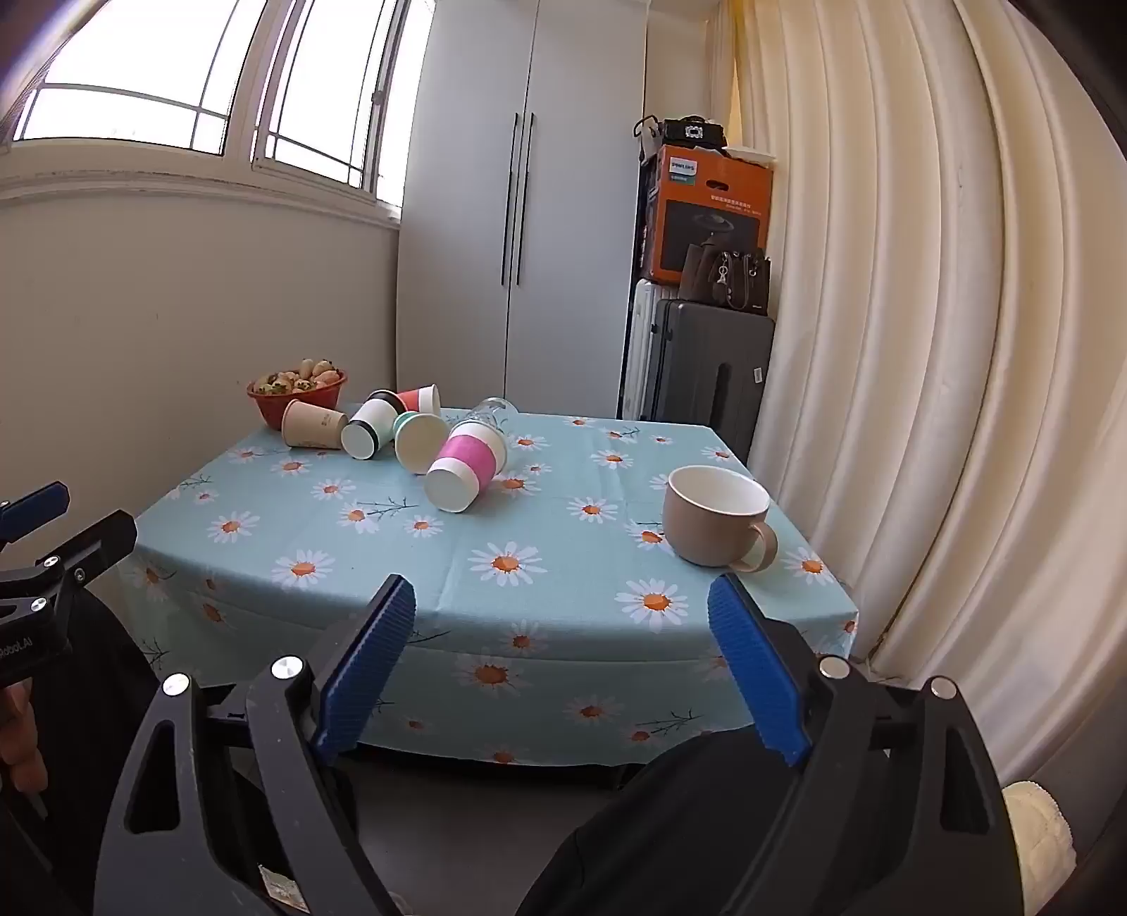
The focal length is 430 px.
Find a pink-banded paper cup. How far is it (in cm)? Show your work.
Pixel: (463, 468)
Edge pixels: (437, 508), (482, 440)
Apparent size = √((482 - 437)² + (508 - 440)²) = 82 px
Physical size ≈ 8.7 cm
Distance from the camera = focal length × physical size / apparent size = 430 × 8.7 / 82 = 45.6 cm
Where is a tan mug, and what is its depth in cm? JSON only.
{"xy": [713, 516], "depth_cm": 34.6}
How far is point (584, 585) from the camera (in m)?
0.356
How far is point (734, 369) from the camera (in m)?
1.321
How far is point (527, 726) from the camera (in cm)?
36.6
